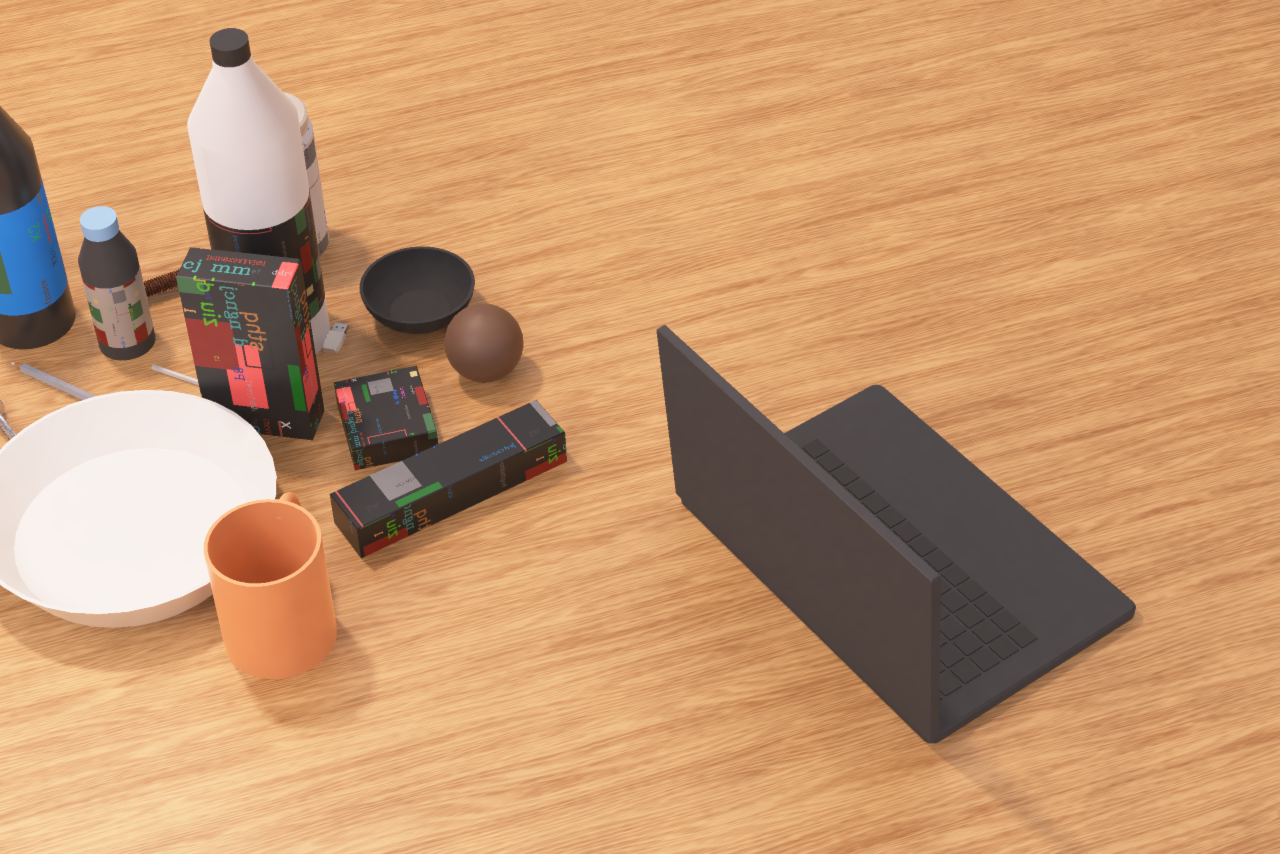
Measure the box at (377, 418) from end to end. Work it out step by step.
Actual span: about 7.2 cm
Opposite edges: (343, 427), (428, 406)
Span in the image = sqrt((428 - 343)^2 + (427 - 406)^2) = 88 px
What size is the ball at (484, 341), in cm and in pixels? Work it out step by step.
Actual span: about 6.5 cm
Opposite edges: (456, 370), (511, 315)
Span in the image = sqrt((511 - 456)^2 + (370 - 315)^2) = 78 px
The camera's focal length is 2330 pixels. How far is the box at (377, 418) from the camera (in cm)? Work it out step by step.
Distance = focal length * actual span / span in the image = 2330 * 7.2 / 88 = 190.6 cm
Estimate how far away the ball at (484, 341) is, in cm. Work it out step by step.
Distance = focal length * actual span / span in the image = 2330 * 6.5 / 78 = 194.2 cm
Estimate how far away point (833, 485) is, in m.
1.614
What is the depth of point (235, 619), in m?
1.714
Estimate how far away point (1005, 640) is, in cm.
175.4
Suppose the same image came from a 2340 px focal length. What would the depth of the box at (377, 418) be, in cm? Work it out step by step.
Distance = focal length * actual span / span in the image = 2340 * 7.2 / 88 = 191.5 cm
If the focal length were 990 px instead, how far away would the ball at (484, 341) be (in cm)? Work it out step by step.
Distance = focal length * actual span / span in the image = 990 * 6.5 / 78 = 82.5 cm
